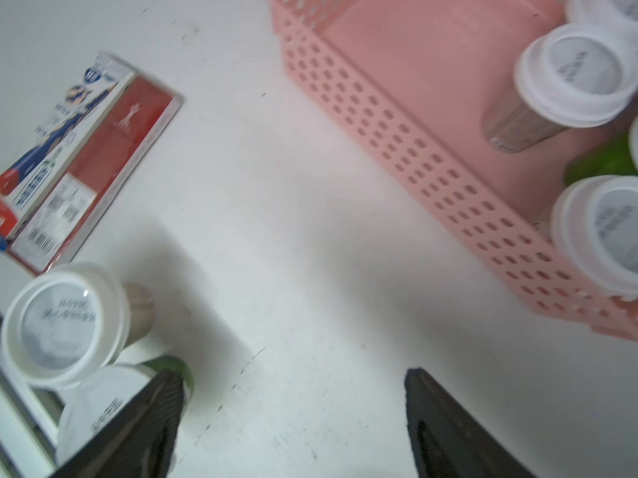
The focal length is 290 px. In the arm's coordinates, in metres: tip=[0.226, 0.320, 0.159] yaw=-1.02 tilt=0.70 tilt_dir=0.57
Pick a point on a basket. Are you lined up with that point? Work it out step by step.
Basket: at (404, 43)
Going straight down, the gripper lands at: (290, 331)
Gap right in the image ≈ 0.116 m
Gap up in the image ≈ 0.262 m
Image right, in the arm's axes = (cos(yaw), sin(yaw)) = (cos(-1.02), sin(-1.02)) = (0.523, -0.852)
Image up, in the arm's axes = (-sin(yaw), cos(yaw)) = (0.852, 0.523)
Move = gap right × image right + gap up × image up = 0.116 × (0.523, -0.852) + 0.262 × (0.852, 0.523) = (0.284, 0.038) m
Goal = tip + move = (0.226, 0.320) + (0.284, 0.038) = (0.510, 0.358) m
Distance to move = √(0.284² + 0.038²) = 0.287 m
Lined up (within 0.02 m)? 0.287 ≥ 0.02, so no
